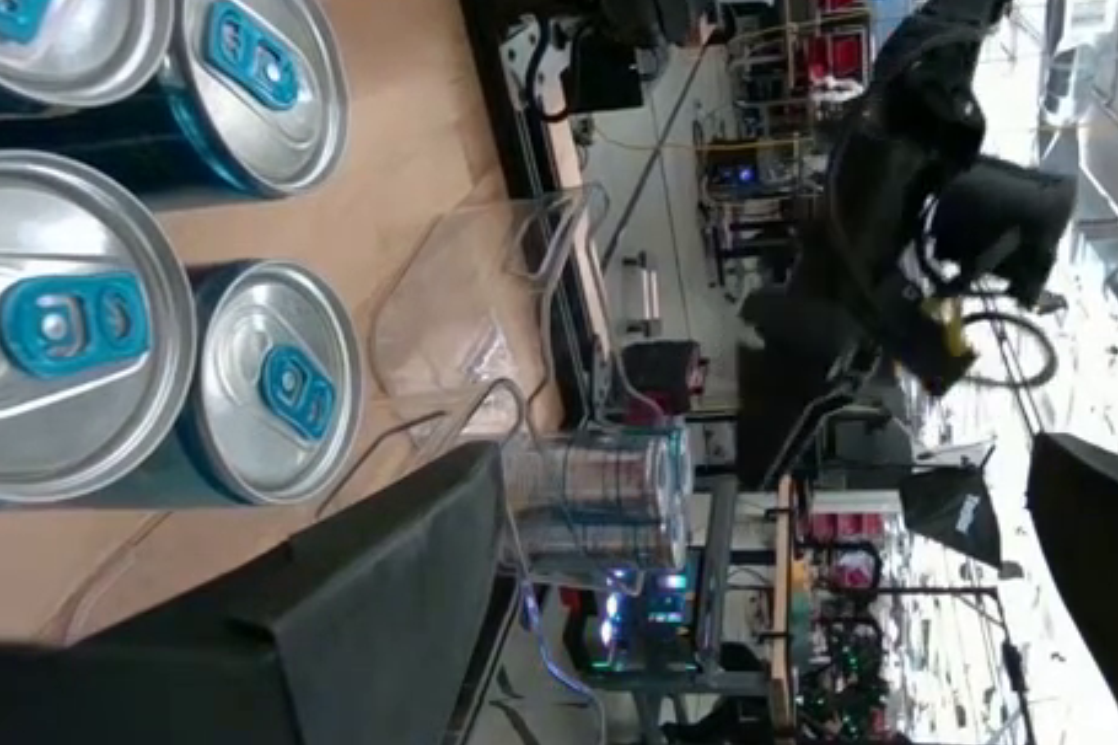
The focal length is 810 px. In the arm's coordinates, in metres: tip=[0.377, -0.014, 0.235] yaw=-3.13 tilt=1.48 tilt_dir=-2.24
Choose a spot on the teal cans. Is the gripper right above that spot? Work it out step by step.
Teal cans: pixel (47, 347)
Going straight down, the gripper lands at: (84, 512)
Gap right in the picture ≈ -0.016 m
Gap up in the picture ≈ 0.020 m
Picture right, in the arm's axes = (cos(yaw), sin(yaw)) = (cos(-3.13), sin(-3.13)) = (-1.000, -0.012)
Picture up, in the arm's axes = (-sin(yaw), cos(yaw)) = (0.012, -1.000)
Move = gap right × picture right + gap up × picture up = -0.016 × (-1.000, -0.012) + 0.020 × (0.012, -1.000) = (0.016, -0.020) m
Goal = tip + move = (0.377, -0.014) + (0.016, -0.020) = (0.393, -0.034) m
Length of the move = √(0.016² + (-0.020)²) = 0.026 m
Lined up (within 0.02 m)? 0.026 ≥ 0.02, so no
